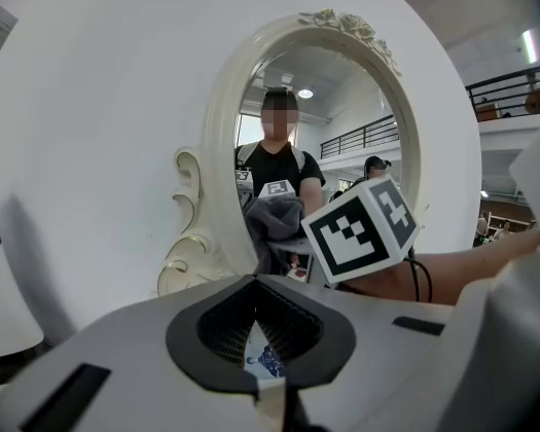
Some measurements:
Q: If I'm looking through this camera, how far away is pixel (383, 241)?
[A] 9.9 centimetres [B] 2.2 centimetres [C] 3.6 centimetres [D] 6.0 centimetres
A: [A] 9.9 centimetres
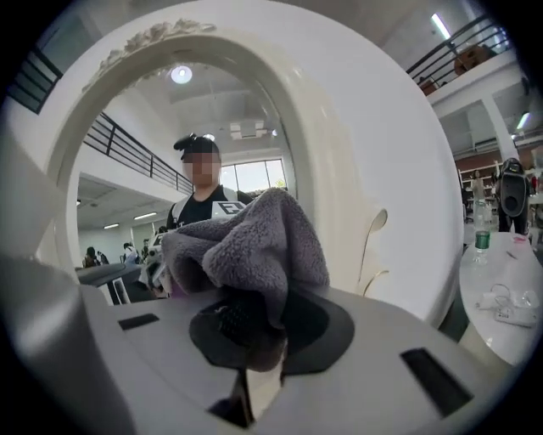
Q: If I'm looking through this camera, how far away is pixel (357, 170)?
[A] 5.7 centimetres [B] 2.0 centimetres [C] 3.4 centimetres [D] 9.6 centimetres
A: [D] 9.6 centimetres
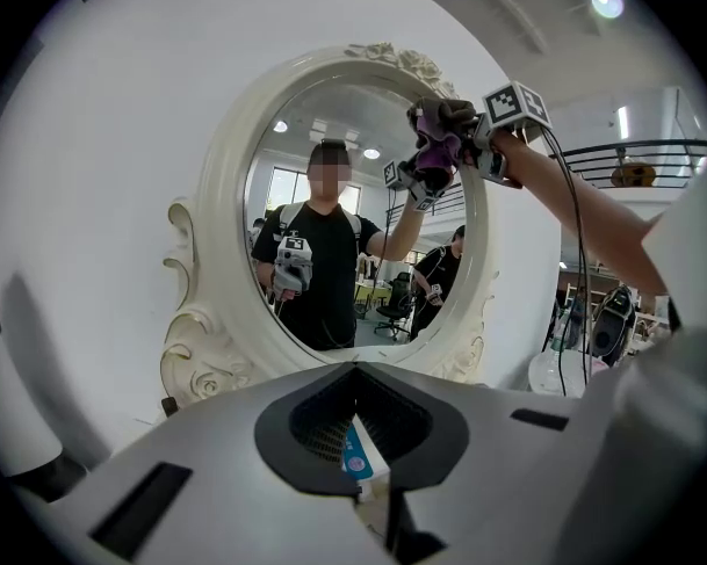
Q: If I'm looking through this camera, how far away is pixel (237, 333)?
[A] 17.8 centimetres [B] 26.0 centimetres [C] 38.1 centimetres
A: [A] 17.8 centimetres
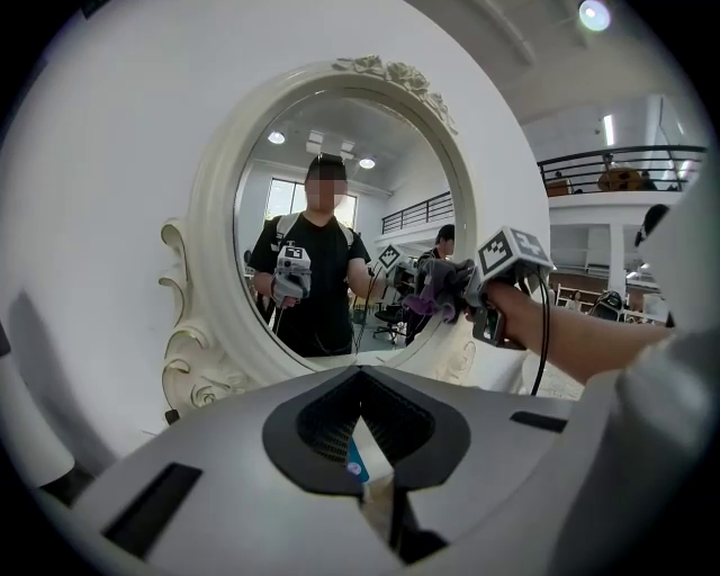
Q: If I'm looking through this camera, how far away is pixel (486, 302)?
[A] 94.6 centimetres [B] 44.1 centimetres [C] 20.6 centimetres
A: [C] 20.6 centimetres
